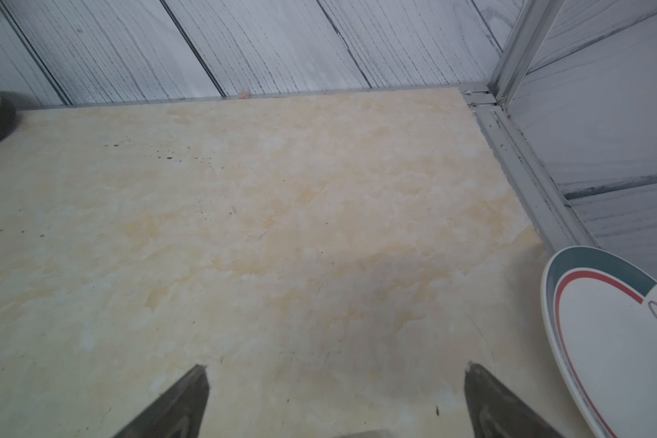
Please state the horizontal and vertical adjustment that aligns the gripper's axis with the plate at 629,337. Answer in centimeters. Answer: It's 22.1 centimeters to the right and 7.4 centimeters down.
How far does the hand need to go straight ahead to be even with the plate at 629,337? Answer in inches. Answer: The plate at 629,337: 3.0 inches.
